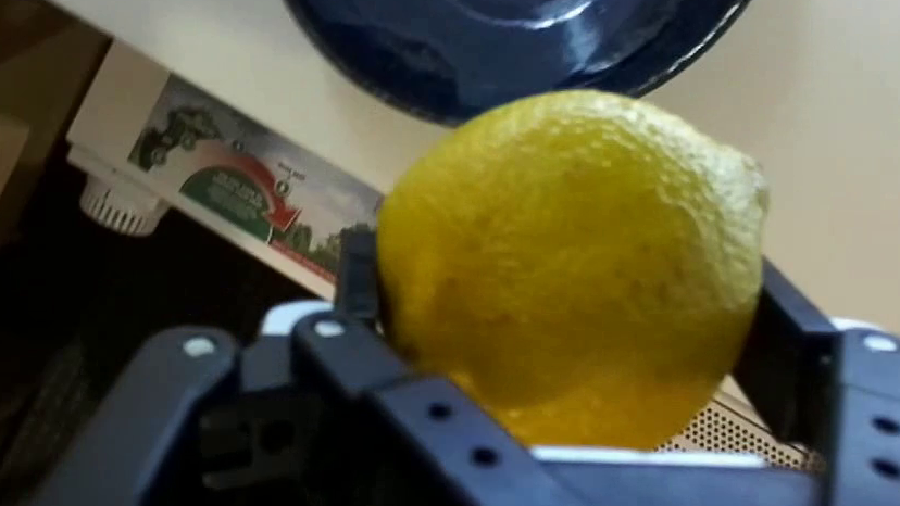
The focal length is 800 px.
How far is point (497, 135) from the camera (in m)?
0.137
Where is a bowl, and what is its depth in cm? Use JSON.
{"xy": [369, 25], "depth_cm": 32.9}
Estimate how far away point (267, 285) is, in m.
1.185
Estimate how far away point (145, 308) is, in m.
1.222
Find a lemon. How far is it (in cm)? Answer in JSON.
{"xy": [570, 261], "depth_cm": 12.5}
